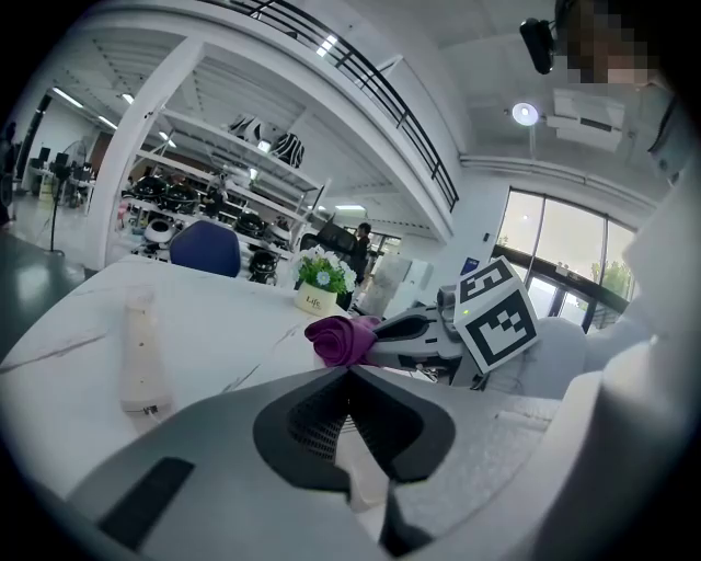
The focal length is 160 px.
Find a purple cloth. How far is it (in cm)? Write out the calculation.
Location: (342, 342)
Edge pixels: (311, 341), (375, 341)
Apparent size = 375 − 311 = 64 px
True size ≈ 7.8 cm
Distance = focal length × true size / apparent size = 160 × 7.8 / 64 = 19.5 cm
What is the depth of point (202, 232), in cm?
77.5
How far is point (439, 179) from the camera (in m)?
2.96
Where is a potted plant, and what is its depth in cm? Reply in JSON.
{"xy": [324, 275], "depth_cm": 42.7}
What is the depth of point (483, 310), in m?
0.10
